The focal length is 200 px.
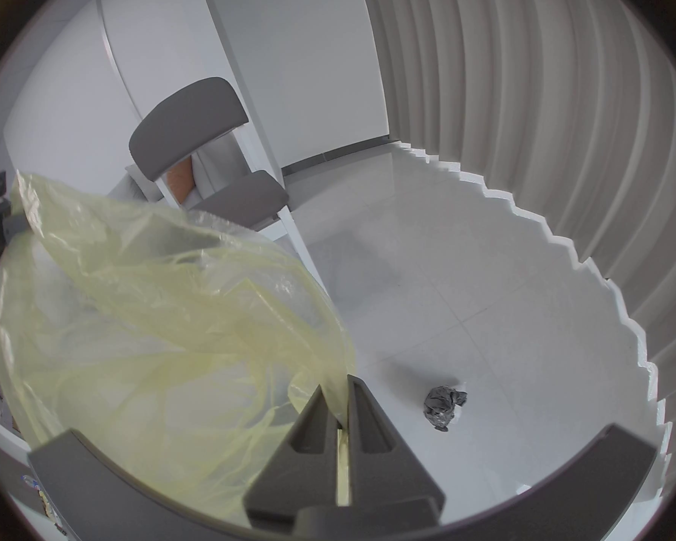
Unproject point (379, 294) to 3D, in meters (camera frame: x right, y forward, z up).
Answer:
(0.149, 0.703, -0.086)

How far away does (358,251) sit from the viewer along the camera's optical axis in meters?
0.87

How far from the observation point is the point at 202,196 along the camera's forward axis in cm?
94.7

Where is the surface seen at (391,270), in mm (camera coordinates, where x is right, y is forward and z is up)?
(210, 759, 2)

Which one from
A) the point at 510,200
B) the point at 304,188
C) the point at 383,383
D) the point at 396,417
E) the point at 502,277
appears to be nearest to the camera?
the point at 396,417

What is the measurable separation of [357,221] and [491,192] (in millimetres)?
823

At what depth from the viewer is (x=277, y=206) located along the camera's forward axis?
0.39 meters

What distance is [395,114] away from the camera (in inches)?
58.45

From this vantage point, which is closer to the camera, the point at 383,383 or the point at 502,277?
the point at 383,383

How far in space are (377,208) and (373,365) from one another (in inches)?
31.73

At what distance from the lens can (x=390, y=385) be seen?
0.50 metres

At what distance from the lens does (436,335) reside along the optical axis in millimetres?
552

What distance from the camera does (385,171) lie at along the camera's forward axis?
4.435ft

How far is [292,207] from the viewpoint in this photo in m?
1.29

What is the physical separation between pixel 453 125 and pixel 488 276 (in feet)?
3.42

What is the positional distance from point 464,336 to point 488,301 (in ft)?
0.55

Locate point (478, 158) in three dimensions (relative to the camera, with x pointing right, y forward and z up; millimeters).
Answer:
(853, 945, 690)

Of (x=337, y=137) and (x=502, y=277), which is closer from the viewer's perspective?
(x=502, y=277)

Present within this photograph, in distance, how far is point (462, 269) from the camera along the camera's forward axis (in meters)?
0.68

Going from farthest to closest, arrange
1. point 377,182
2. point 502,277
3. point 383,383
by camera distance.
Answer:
point 377,182 > point 502,277 > point 383,383

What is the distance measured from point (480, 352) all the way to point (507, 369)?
102mm

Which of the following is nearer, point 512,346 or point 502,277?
point 512,346

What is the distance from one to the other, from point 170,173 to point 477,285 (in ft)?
4.82
